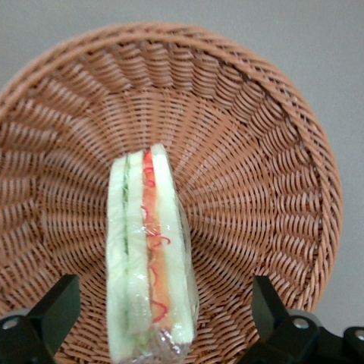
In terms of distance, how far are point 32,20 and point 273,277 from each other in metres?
0.312

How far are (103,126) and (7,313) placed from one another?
0.172 m

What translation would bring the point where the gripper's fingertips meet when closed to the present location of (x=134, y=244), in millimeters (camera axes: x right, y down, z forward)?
(-22, -16, 23)

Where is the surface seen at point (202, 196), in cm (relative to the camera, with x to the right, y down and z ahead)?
(1.8, 1.3, 26.5)

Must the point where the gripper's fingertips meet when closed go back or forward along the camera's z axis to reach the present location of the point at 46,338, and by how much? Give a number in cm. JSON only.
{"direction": "back", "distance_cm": 4.8}

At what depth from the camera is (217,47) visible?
0.698 ft

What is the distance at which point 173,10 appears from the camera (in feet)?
0.862

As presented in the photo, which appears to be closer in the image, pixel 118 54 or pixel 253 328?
pixel 118 54

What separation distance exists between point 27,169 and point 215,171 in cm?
16.4

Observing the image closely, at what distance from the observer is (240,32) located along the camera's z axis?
264 mm

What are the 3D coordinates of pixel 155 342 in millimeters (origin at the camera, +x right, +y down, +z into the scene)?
(-15, 89, 162)

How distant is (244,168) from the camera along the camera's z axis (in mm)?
261

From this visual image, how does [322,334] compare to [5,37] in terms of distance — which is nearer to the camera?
[322,334]

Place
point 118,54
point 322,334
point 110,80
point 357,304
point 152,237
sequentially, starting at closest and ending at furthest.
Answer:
point 322,334
point 152,237
point 118,54
point 110,80
point 357,304

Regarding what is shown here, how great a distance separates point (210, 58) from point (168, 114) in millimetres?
62

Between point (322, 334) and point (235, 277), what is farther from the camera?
point (235, 277)

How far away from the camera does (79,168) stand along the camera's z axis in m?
0.265

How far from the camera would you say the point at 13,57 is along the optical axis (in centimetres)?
26.6

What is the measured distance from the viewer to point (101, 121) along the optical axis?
262 mm

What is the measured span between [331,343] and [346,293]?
229 millimetres

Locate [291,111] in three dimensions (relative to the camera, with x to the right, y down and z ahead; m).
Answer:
(0.080, -0.051, 0.213)

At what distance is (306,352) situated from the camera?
8.9 centimetres

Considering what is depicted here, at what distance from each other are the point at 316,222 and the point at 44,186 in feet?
0.776

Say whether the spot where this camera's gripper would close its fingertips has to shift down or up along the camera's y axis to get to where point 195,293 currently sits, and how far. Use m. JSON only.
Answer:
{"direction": "down", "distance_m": 0.022}

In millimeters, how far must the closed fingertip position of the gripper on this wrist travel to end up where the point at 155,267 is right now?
17

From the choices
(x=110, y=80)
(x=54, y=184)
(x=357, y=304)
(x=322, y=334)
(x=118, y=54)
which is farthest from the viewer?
(x=357, y=304)

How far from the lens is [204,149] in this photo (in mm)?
262
